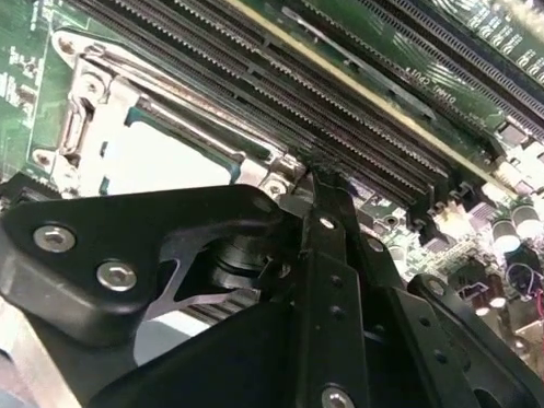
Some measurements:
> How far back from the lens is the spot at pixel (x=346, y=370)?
Approx. 6.8cm.
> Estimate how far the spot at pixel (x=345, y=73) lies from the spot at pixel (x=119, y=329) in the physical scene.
Approx. 9.3cm.
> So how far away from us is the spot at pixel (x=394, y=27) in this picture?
Approx. 10.9cm.
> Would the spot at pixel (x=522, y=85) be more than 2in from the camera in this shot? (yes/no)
Yes.
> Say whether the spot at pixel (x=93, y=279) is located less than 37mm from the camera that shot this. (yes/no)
No.
